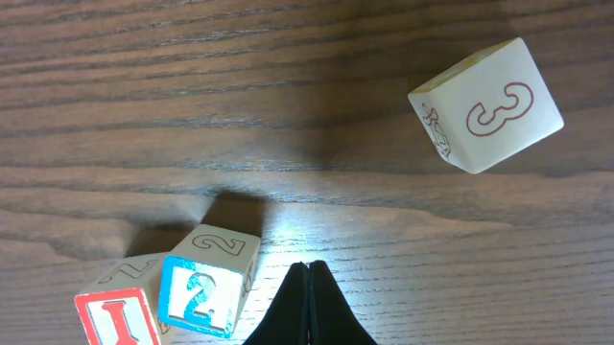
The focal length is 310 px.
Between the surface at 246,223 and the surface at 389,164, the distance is 6.7 cm.
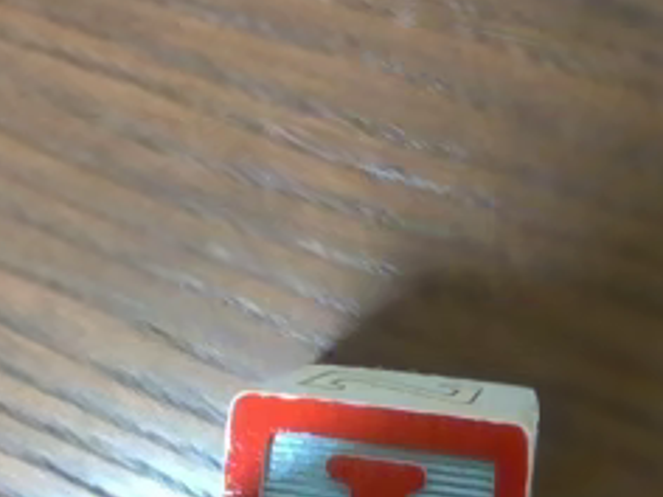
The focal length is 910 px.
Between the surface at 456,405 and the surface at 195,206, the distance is 5.0 cm.
